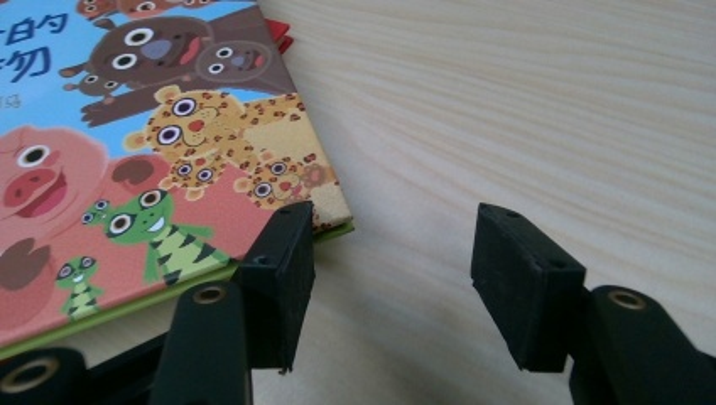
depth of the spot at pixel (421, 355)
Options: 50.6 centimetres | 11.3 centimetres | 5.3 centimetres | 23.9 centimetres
11.3 centimetres
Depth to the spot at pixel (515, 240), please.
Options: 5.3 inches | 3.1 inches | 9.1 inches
3.1 inches
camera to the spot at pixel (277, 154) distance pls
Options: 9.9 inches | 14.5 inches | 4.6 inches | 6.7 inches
4.6 inches
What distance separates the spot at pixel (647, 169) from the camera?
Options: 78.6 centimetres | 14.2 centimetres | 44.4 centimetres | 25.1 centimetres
14.2 centimetres
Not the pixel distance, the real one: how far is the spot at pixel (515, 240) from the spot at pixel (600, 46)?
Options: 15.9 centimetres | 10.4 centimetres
15.9 centimetres
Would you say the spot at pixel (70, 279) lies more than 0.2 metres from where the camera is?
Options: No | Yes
No
